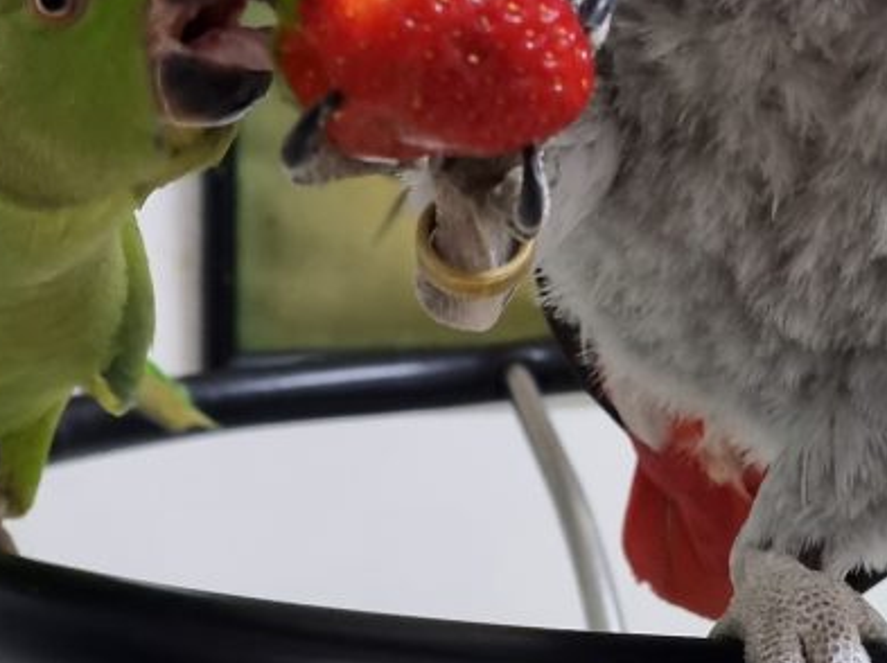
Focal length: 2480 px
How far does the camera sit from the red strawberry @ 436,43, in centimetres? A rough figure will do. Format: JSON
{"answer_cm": 28}

